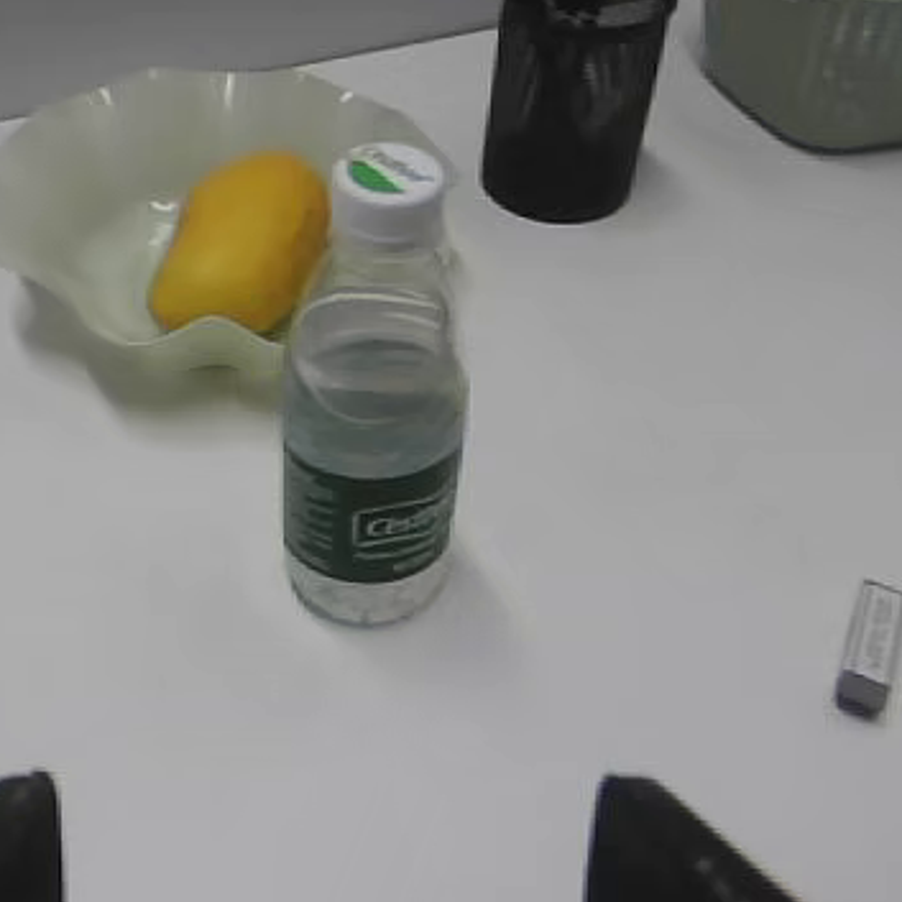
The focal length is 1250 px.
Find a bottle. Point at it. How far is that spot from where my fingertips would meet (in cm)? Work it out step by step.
Where the fingertips would meet: at (314, 861), depth ≈ 12.0 cm
Bottle: at (371, 422), depth ≈ 37.7 cm
Forward = object depth - fingertip depth = 37.7 - 12.0 = 25.7 cm
Right of the fingertips ≈ 2.2 cm
Down from the fingertips ≈ -6.4 cm
Distance = √(forward² + right² + down²) = √(25.7² + 2.2² + (-6.4)²) = 26.6 cm
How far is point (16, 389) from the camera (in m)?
0.53
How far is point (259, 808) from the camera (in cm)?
39.4
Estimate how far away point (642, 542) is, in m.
0.47
